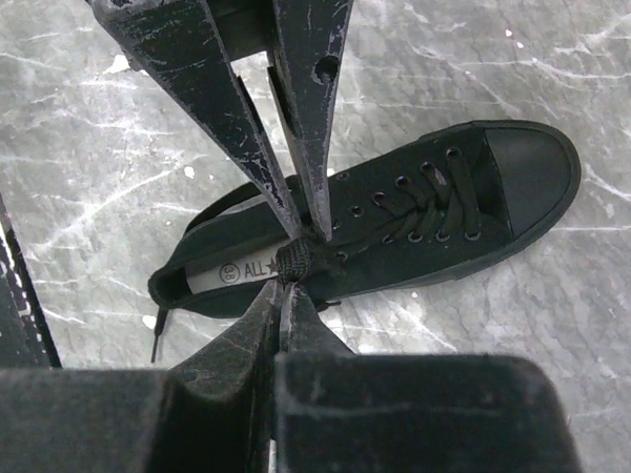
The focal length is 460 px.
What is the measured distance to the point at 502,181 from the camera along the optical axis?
253 mm

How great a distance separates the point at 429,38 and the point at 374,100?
53 mm

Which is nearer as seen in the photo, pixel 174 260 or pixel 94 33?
pixel 174 260

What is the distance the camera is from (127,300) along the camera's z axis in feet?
1.028

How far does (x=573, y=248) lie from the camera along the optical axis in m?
0.300

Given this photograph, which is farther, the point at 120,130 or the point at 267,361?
the point at 120,130

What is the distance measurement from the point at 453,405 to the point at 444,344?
0.290 m

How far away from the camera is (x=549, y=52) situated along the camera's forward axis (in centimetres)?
29.4

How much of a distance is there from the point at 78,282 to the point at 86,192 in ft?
0.206

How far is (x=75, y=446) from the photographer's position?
0.031 m

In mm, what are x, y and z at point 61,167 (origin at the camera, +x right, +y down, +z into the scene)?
(-176, -48, 310)

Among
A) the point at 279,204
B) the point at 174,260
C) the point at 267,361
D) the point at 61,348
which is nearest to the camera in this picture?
the point at 267,361

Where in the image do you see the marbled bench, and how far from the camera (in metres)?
(608, 387), 0.304 metres

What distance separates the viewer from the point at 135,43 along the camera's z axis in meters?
0.097

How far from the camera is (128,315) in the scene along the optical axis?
12.35 inches

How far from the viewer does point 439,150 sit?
260mm

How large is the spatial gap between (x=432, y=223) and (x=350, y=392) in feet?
0.764

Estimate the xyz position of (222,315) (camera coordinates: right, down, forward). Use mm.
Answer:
(-56, 48, 275)

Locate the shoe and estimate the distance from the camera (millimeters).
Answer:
(439, 207), 257 millimeters
